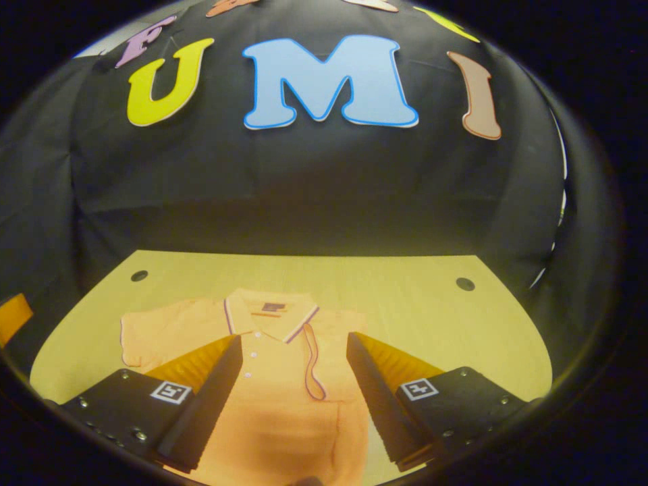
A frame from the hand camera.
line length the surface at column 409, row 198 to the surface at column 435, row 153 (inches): 5
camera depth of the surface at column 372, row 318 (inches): 14
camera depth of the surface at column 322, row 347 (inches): 11
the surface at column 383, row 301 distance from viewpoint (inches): 16
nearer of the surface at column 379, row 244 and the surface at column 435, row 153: surface at column 435, row 153
